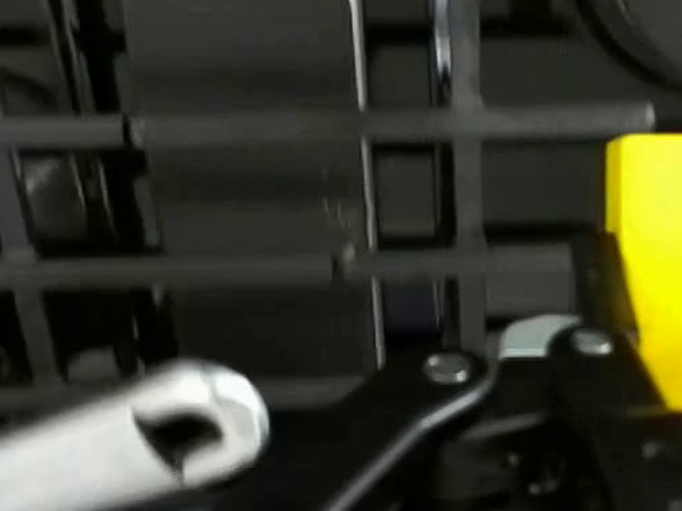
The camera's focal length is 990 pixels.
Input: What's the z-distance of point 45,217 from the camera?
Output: 356 millimeters
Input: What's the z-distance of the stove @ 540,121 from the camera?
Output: 310 millimeters
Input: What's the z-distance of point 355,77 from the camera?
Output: 327 millimeters
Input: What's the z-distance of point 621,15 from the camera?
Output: 306 millimeters
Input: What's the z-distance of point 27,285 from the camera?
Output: 354 millimeters
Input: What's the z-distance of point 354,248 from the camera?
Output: 344 millimeters
